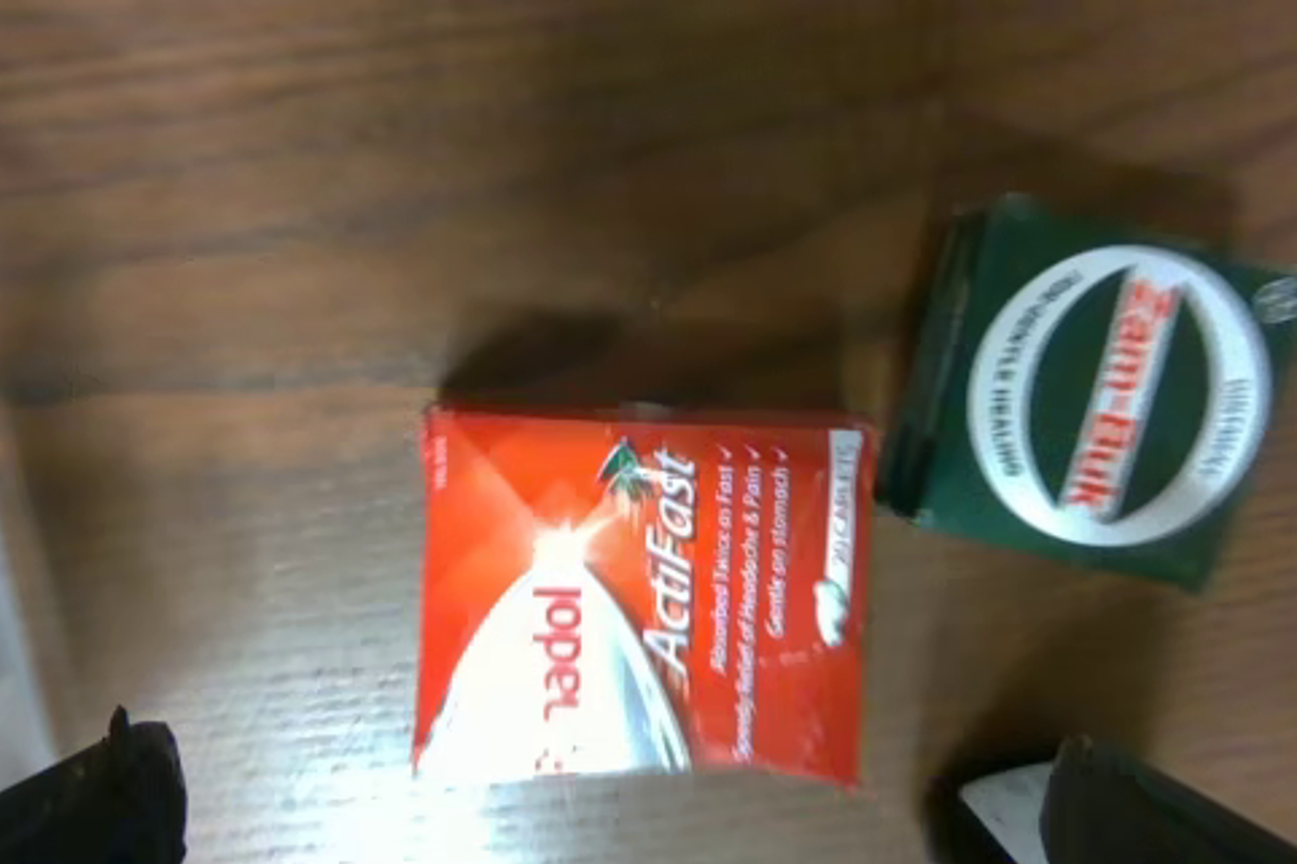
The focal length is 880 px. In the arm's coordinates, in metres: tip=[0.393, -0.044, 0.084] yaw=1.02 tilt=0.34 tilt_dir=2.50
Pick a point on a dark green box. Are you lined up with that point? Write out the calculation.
Dark green box: at (1112, 337)
Where the gripper would land: (600, 638)
Offset right in the picture ≈ 0.095 m
Offset up in the picture ≈ 0.056 m
Picture right, in the arm's axes = (cos(yaw), sin(yaw)) = (cos(1.02), sin(1.02)) = (0.523, 0.852)
Picture up, in the arm's axes = (-sin(yaw), cos(yaw)) = (-0.852, 0.523)
Move = offset right * picture right + offset up * picture up = 0.095 * (0.523, 0.852) + 0.056 * (-0.852, 0.523) = (0.002, 0.110) m
New position = tip + move = (0.393, -0.044) + (0.002, 0.110) = (0.395, 0.066) m
Length of the move = sqrt(0.002^2 + 0.110^2) = 0.110 m
Lined up (within 0.02 m)? 0.110 >= 0.02, so no
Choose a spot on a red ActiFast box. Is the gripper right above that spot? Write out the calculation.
Red ActiFast box: at (652, 542)
Where the gripper would land: (600, 638)
Offset right in the picture ≈ 0.010 m
Offset up in the picture ≈ 0.019 m
Picture right, in the arm's axes = (cos(yaw), sin(yaw)) = (cos(1.02), sin(1.02)) = (0.523, 0.852)
Picture up, in the arm's axes = (-sin(yaw), cos(yaw)) = (-0.852, 0.523)
Move = offset right * picture right + offset up * picture up = 0.010 * (0.523, 0.852) + 0.019 * (-0.852, 0.523) = (-0.011, 0.018) m
New position = tip + move = (0.393, -0.044) + (-0.011, 0.018) = (0.382, -0.026) m
Length of the move = sqrt((-0.011)^2 + 0.018^2) = 0.021 m
Lined up (within 0.02 m)? 0.021 >= 0.02, so no
